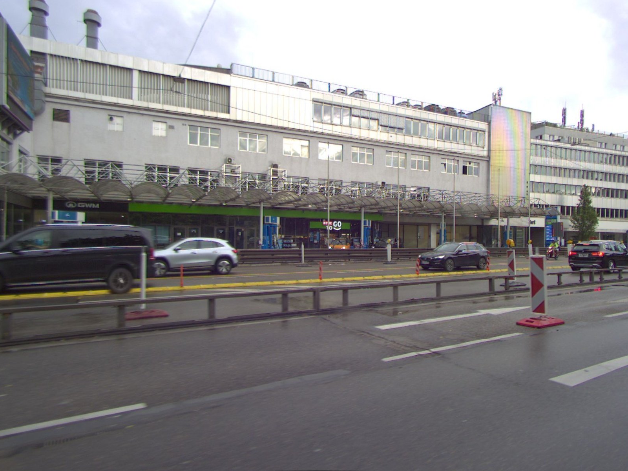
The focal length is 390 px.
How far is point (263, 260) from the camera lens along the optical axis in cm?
2430

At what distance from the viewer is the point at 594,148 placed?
72921mm

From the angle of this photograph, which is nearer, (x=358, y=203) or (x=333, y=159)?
(x=358, y=203)

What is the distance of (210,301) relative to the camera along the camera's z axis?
23.7 feet

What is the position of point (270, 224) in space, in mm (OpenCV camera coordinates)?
(-3752, -930, 33130)

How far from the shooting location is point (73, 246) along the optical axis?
1134 centimetres

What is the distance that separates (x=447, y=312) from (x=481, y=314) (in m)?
0.65

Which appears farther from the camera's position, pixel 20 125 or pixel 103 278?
pixel 20 125

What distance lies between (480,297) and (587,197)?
72.0 metres

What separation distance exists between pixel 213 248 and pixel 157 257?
463 cm

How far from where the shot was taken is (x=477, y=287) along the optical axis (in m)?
12.1

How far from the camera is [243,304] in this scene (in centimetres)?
914

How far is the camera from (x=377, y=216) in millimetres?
44610

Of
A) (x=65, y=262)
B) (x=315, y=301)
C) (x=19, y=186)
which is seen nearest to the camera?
(x=315, y=301)

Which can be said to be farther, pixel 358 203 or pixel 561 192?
pixel 561 192

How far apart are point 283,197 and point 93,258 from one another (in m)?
22.4

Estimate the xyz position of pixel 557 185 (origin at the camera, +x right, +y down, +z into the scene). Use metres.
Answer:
(41.46, -8.23, 65.04)

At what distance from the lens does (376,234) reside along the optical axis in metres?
45.1

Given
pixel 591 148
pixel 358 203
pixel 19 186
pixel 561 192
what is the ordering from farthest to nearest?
pixel 591 148 > pixel 561 192 > pixel 358 203 > pixel 19 186

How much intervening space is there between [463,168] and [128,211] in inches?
1899

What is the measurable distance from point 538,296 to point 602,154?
87006mm

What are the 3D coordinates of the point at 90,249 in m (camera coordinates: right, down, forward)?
(-6.62, 0.41, 11.57)

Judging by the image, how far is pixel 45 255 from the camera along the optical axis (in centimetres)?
1104
